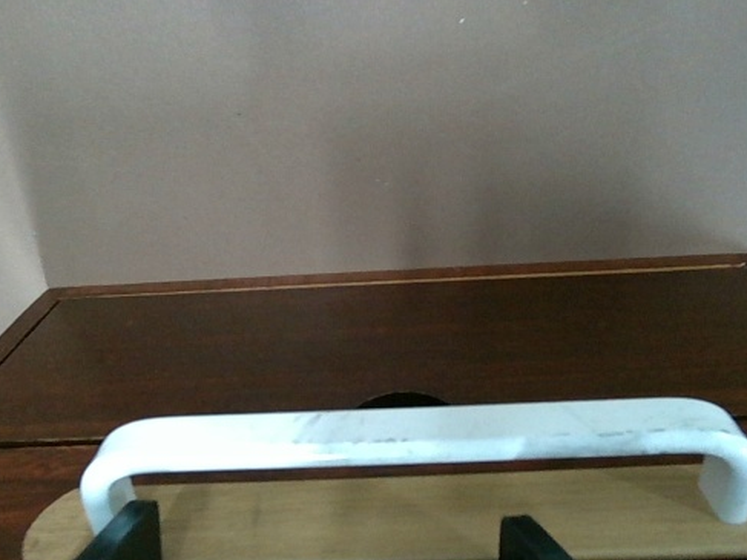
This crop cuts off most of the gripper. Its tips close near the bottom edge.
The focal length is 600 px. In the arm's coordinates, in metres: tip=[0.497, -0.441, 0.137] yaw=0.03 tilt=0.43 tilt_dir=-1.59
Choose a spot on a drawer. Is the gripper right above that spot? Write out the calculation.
Drawer: at (416, 513)
Spot straight below the gripper: (335, 535)
Error right in the picture ≈ 0.022 m
Error up in the picture ≈ 0.009 m
Picture right, in the arm's axes = (cos(yaw), sin(yaw)) = (cos(0.03), sin(0.03)) = (1.000, 0.030)
Picture up, in the arm's axes = (-sin(yaw), cos(yaw)) = (-0.030, 1.000)
Move = error right × picture right + error up × picture up = 0.022 × (1.000, 0.030) + 0.009 × (-0.030, 1.000) = (0.022, 0.010) m
Target = tip + move = (0.497, -0.441) + (0.022, 0.010) = (0.519, -0.431) m
Length of the move = √(0.022² + 0.010²) = 0.024 m
Lined up (within 0.02 m)? 0.024 ≥ 0.02, so no
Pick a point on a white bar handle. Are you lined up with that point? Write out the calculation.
White bar handle: at (422, 442)
Spot straight below the gripper: (335, 535)
Error right in the picture ≈ 0.022 m
Error up in the picture ≈ 0.041 m
Picture right, in the arm's axes = (cos(yaw), sin(yaw)) = (cos(0.03), sin(0.03)) = (1.000, 0.030)
Picture up, in the arm's axes = (-sin(yaw), cos(yaw)) = (-0.030, 1.000)
Move = error right × picture right + error up × picture up = 0.022 × (1.000, 0.030) + 0.041 × (-0.030, 1.000) = (0.021, 0.042) m
Target = tip + move = (0.497, -0.441) + (0.021, 0.042) = (0.518, -0.399) m
Length of the move = √(0.021² + 0.042²) = 0.047 m
Lined up (within 0.02 m)? 0.047 ≥ 0.02, so no
